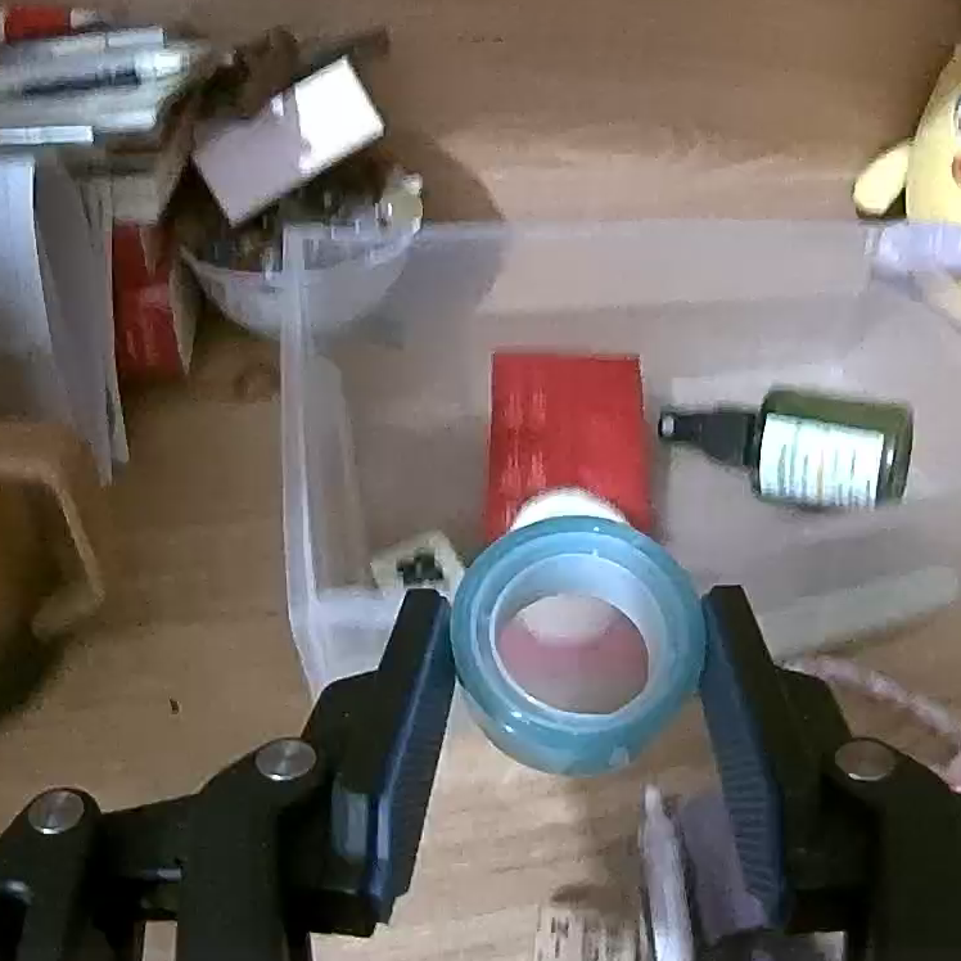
Input: How far into the scene is the dark green bottle, counting from the camera? Round it. Tell me briefly.
Output: Estimated at 26 centimeters.
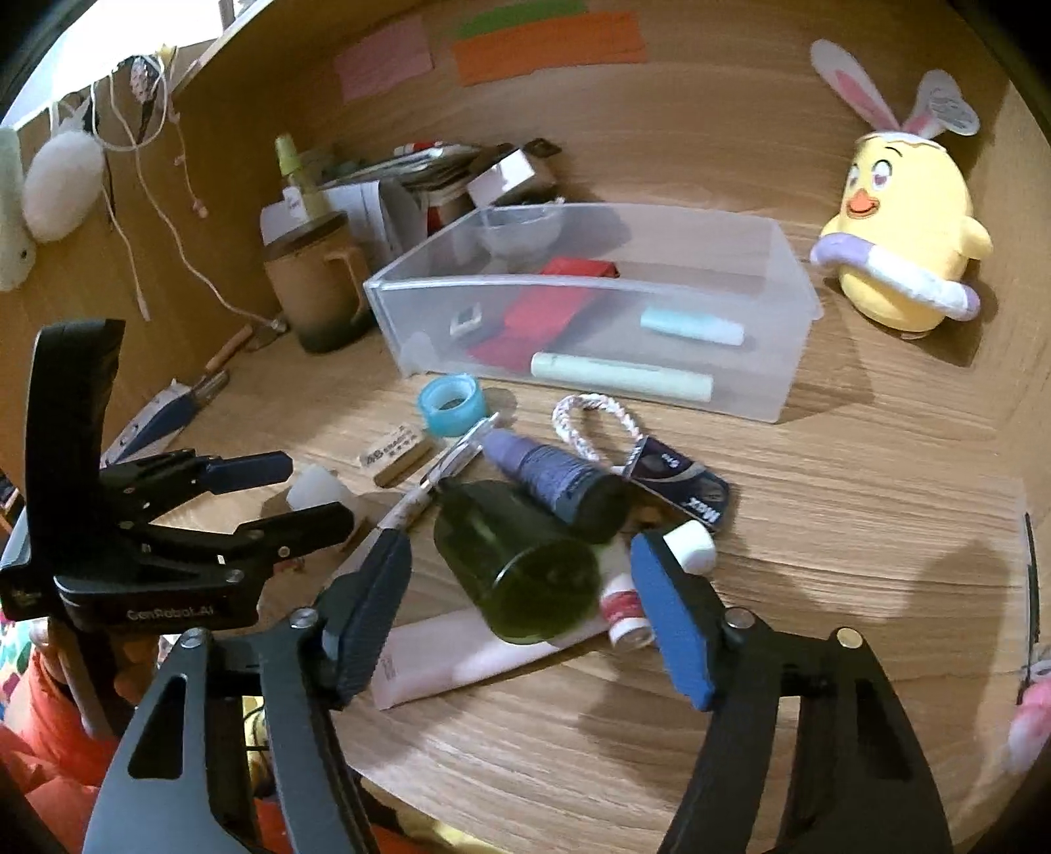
Input: How far into the scene is the dark green bottle, counting from the camera? Round it. Tell me briefly.
Output: Estimated at 11 centimeters.
